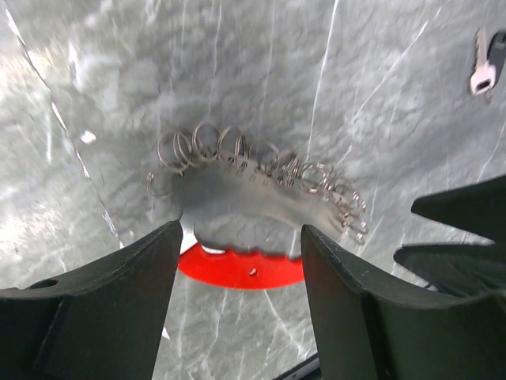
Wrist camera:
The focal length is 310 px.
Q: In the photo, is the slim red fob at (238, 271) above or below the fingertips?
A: below
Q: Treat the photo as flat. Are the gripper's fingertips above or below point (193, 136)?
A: below
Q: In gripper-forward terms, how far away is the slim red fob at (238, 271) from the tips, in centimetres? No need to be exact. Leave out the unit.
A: 2
